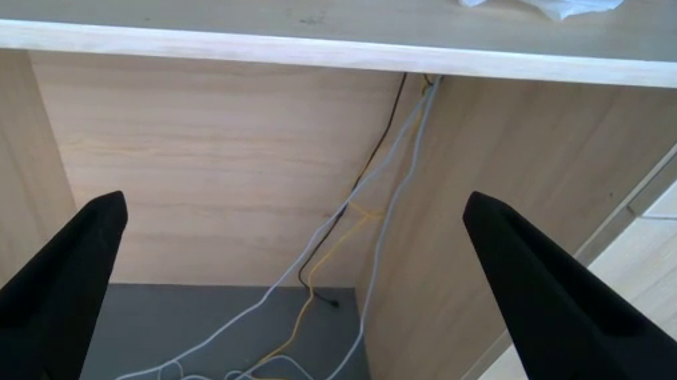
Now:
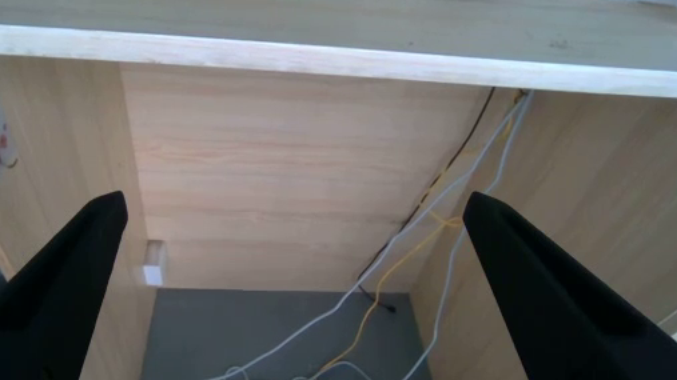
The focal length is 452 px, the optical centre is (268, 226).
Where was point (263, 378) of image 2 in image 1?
[198, 371]
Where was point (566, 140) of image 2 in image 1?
[465, 130]
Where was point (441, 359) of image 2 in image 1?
[375, 351]
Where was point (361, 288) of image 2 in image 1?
[301, 282]
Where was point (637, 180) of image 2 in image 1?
[513, 167]
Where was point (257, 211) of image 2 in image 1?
[188, 204]
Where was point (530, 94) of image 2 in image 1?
[436, 84]
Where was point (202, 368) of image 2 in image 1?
[138, 360]
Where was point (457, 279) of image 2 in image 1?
[388, 272]
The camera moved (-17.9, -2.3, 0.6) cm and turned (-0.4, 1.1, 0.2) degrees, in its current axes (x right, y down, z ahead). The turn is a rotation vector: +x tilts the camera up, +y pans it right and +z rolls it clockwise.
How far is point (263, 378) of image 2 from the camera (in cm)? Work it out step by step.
In image 1: (198, 371)
Lens distortion: small
Without the rotation = (198, 371) rotated by (0.4, -1.1, -0.2) degrees = (190, 368)
Shift in x = 190 - 263 = -73 px
Pixels from centre = 190 - 268 = -78 px
Depth = (focal length × move right - pixels from centre × move ahead) / shift = (452 × (-17.9) - (-78) × 0.6) / (-73) = (-8090.8 - (-46.8)) / (-73) = -8044 / (-73) = 110.2 cm
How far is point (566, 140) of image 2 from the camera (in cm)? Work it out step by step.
In image 1: (465, 130)
Lens distortion: small
Without the rotation = (465, 130) rotated by (0.4, -1.1, -0.2) degrees = (455, 127)
Shift in x = 455 - 566 = -111 px
Pixels from centre = 455 - 268 = 187 px
Depth = (focal length × move right - pixels from centre × move ahead) / shift = (452 × (-17.9) - 187 × 0.6) / (-111) = (-8090.8 - 112.2) / (-111) = -8203 / (-111) = 73.9 cm
